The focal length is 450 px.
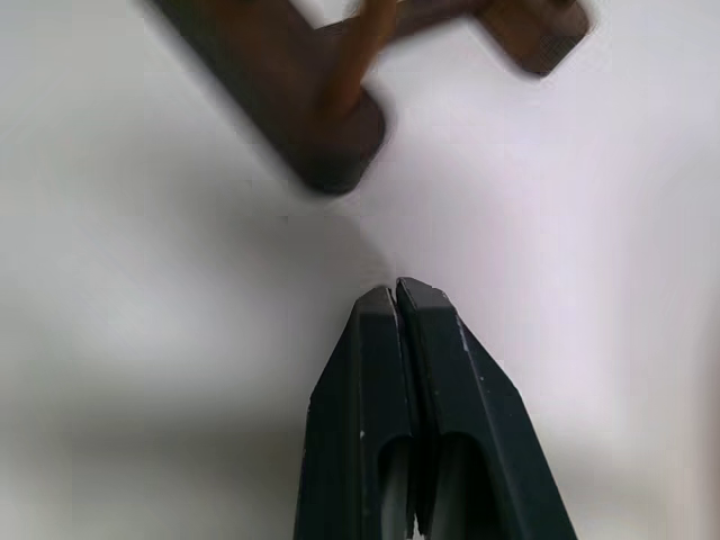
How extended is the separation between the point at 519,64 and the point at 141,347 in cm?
13.7

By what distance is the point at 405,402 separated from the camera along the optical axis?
0.203 feet

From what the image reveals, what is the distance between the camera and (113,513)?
78 millimetres

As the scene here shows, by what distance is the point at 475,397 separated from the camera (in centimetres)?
6.2

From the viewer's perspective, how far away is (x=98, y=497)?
7.8 cm

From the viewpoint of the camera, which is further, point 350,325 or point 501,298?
point 501,298

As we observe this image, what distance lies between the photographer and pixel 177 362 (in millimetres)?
90

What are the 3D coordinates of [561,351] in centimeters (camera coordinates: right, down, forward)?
(5.3, 2.1, 11.3)

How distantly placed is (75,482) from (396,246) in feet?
0.268

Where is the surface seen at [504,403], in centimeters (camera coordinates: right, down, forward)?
(2.2, 1.9, 6.4)

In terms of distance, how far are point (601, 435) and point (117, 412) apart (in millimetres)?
109

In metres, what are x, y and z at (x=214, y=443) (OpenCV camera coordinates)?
(-0.027, 0.034, 0.086)

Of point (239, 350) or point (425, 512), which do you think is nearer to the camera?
point (425, 512)

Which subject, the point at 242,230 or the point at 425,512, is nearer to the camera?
the point at 425,512

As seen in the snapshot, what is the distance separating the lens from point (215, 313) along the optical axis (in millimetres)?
96

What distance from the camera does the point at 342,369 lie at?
0.226 feet

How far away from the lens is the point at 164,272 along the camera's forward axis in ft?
0.314

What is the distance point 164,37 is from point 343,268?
0.247ft

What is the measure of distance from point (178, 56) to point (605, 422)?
14.2 cm

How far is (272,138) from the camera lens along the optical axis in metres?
0.107

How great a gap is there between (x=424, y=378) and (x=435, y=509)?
1.9cm
